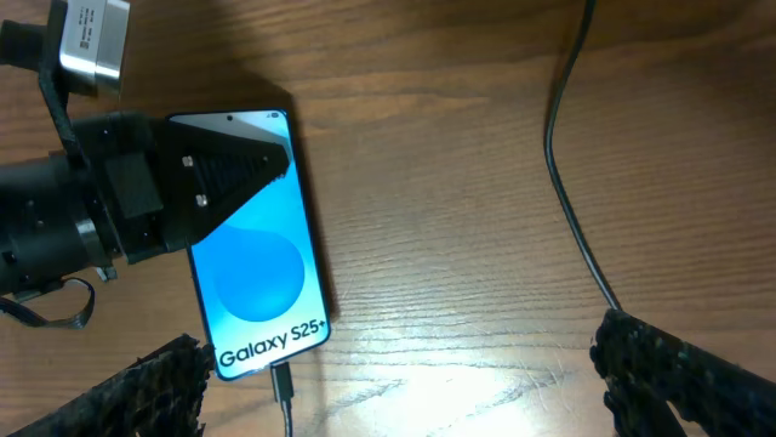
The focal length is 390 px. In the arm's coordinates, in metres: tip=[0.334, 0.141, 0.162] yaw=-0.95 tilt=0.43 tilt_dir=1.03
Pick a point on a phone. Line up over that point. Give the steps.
Phone: at (257, 261)
Spot straight below the gripper: (430, 259)
Offset right in the picture: about -0.105 m
Offset up in the picture: about 0.000 m
Picture right, in the arm's axes = (cos(yaw), sin(yaw)) = (cos(-0.95), sin(-0.95)) = (0.582, -0.813)
Picture up, in the arm's axes = (-sin(yaw), cos(yaw)) = (0.813, 0.582)
Move = offset right * picture right + offset up * picture up = -0.105 * (0.582, -0.813) + 0.000 * (0.813, 0.582) = (-0.061, 0.085) m
Target = tip + move = (0.334, 0.141) + (-0.061, 0.085) = (0.273, 0.226) m
Distance to move = sqrt((-0.061)^2 + 0.085^2) = 0.105 m
Already lined up (within 0.02 m)? 0.105 >= 0.02, so no
